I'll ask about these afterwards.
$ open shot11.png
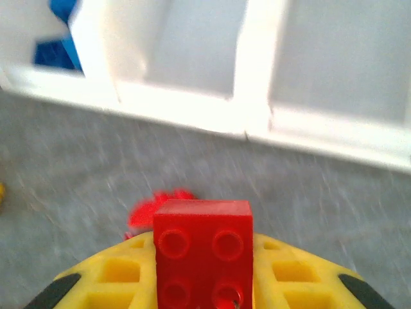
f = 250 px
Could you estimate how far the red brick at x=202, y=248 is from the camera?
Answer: 75 millimetres or so.
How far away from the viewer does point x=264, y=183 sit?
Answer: 201 millimetres, roughly.
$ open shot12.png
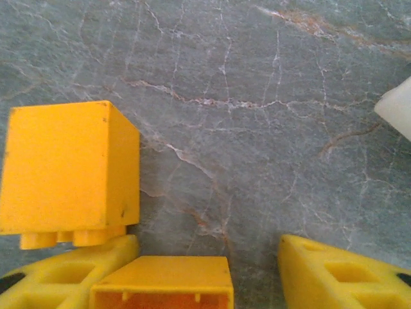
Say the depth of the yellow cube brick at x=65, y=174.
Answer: I'd estimate 72 millimetres.
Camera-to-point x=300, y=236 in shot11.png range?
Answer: Roughly 187 millimetres.
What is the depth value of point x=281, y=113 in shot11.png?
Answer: 163 millimetres or so.
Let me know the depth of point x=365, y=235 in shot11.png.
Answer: Looks like 178 millimetres.
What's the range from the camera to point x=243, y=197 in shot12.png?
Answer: Its depth is about 100 millimetres.
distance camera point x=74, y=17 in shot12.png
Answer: Roughly 122 millimetres.
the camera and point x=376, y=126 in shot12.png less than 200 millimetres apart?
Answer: yes
